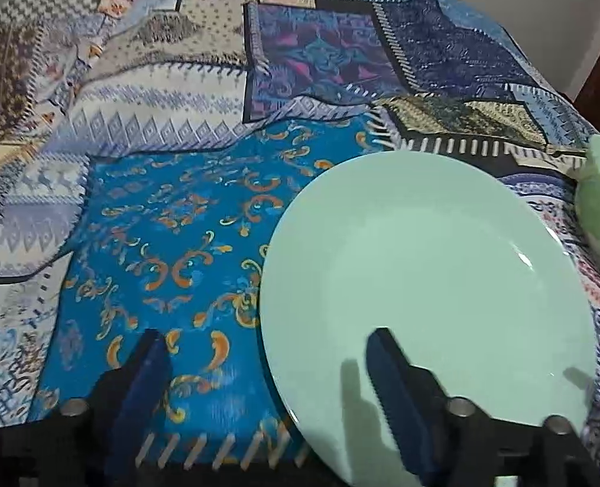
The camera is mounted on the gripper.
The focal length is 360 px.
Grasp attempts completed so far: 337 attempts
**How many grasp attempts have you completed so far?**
337 attempts

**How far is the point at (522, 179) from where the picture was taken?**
about 8.2 inches

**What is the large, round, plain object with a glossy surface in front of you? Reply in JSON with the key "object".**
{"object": "plate"}

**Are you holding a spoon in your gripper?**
No, there is no spoon in your gripper.

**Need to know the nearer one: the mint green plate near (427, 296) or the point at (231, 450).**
the point at (231, 450)

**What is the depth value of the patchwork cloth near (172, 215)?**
about 7.2 inches

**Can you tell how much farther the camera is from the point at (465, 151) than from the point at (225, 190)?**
about 1.3 inches

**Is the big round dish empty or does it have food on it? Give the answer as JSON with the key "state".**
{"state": "empty"}

